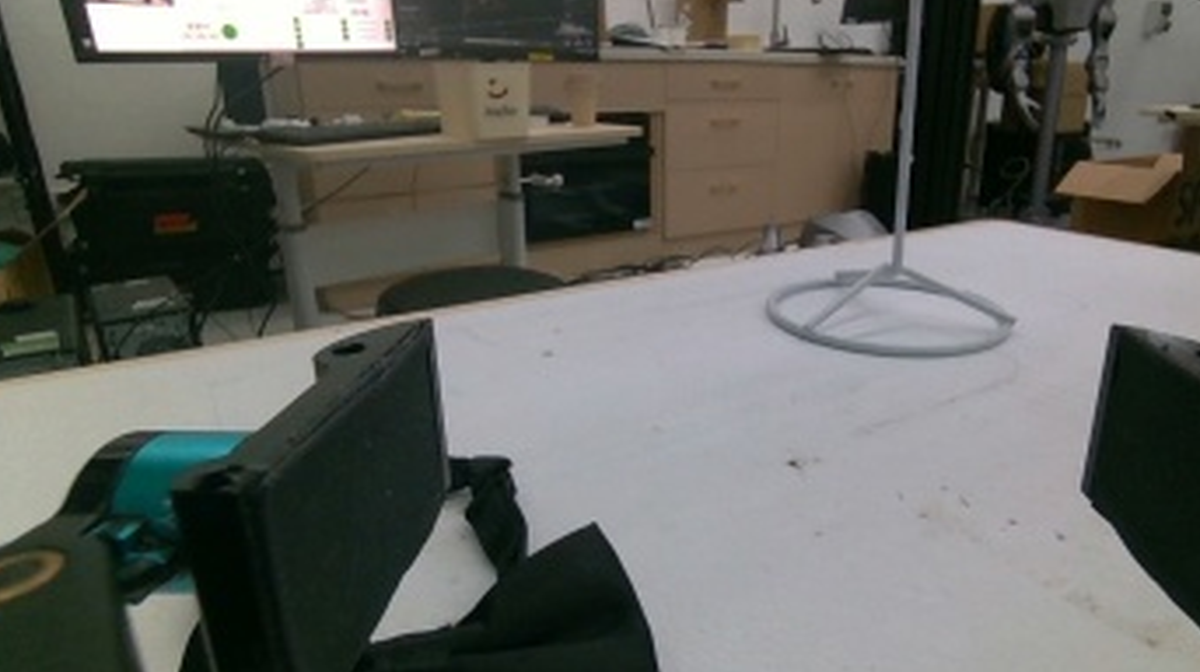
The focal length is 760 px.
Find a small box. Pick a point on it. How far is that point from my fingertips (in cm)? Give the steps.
Where the fingertips would meet: at (754, 372), depth: about 11.4 cm
Small box: at (481, 85), depth: about 145.3 cm
Ahead = object depth - fingertip depth = 145.3 - 11.4 = 133.9 cm
Right of the fingertips: about -41.0 cm
Down from the fingertips: about -46.1 cm
Straight-line distance = sqrt(ahead^2 + right^2 + down^2) = sqrt(133.9^2 + (-41.0)^2 + (-46.1)^2) = 147.4 cm
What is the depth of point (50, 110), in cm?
236.9
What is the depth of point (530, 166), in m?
2.737
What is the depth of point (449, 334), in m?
0.405
